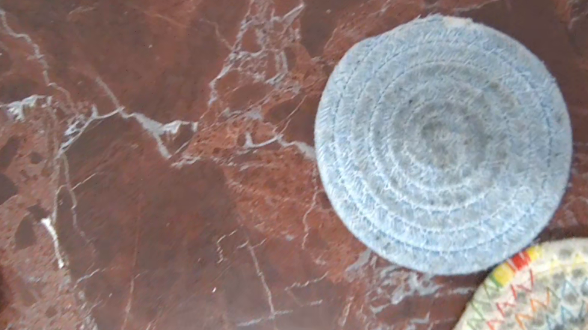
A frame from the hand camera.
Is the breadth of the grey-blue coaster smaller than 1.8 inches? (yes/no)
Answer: No
